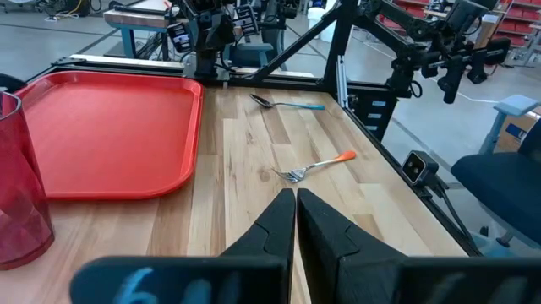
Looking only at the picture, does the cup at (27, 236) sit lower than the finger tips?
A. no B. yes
B.
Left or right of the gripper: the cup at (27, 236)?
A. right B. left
B.
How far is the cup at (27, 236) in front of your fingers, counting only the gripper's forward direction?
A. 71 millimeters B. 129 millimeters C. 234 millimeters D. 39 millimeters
B.
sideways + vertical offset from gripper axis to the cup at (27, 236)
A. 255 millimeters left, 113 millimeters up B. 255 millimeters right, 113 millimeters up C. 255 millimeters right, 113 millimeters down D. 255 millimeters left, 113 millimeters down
D.
